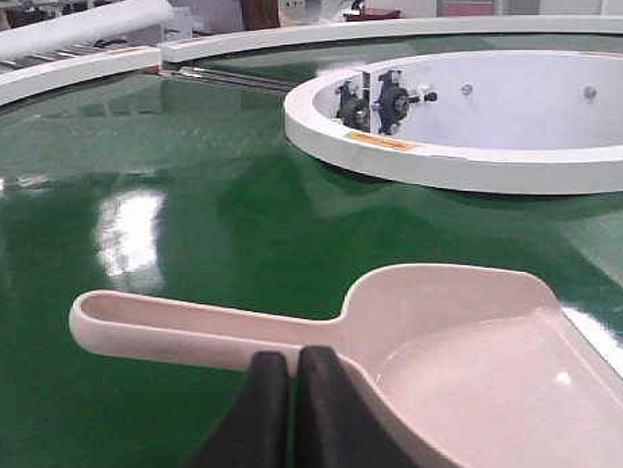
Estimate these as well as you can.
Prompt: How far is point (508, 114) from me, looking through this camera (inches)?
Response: 45.8 in from the camera.

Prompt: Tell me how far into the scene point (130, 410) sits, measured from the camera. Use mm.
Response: Roughly 368 mm.

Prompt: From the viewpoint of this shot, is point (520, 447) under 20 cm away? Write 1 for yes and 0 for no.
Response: 0

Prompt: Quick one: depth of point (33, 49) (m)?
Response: Approximately 1.668 m.

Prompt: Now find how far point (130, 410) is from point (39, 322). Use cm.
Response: They're about 12.8 cm apart.

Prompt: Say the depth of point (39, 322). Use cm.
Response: Roughly 45.5 cm.

